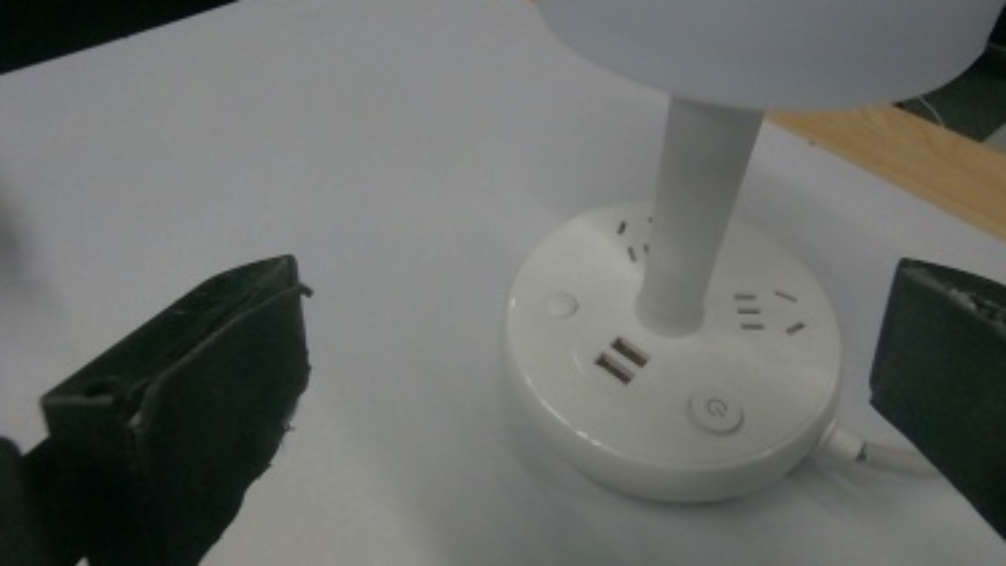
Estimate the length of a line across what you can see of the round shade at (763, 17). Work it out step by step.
Physical size ≈ 7.6 cm
Endpoints: (545, 17), (996, 17)
Size in pixels = 996 − 545 = 451 px
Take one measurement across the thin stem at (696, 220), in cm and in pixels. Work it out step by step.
Physical size ≈ 2.0 cm
Endpoints: (653, 213), (725, 226)
Size in pixels = √((725 − 653)² + (226 − 213)²) = 73 px
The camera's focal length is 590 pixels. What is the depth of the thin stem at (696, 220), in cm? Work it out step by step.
Depth = focal length × physical size ÷ size in pixels = 590 × 2.0 ÷ 73 = 16.2 cm
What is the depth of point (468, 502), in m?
0.192
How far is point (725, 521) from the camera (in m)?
0.185
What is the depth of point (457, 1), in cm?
44.2
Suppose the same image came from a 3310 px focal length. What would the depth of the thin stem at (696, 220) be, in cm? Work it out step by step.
Depth = focal length × physical size ÷ size in pixels = 3310 × 2.0 ÷ 73 = 90.7 cm
